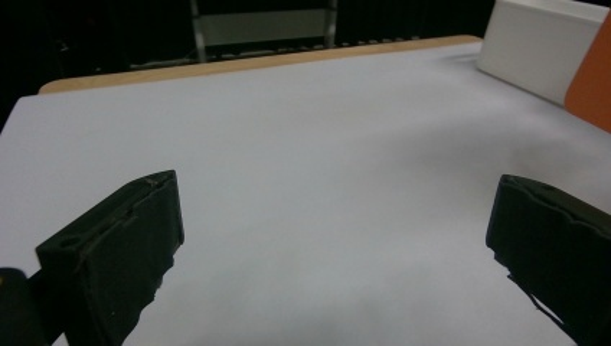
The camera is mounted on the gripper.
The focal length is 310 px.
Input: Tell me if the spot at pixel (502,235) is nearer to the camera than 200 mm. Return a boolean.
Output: true
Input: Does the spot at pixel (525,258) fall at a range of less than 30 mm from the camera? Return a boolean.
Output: false
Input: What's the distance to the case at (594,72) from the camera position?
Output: 205 mm
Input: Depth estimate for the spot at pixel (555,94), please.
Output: 380 mm
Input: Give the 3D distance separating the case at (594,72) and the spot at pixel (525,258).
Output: 204 mm
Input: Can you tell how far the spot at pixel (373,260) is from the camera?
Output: 195 mm
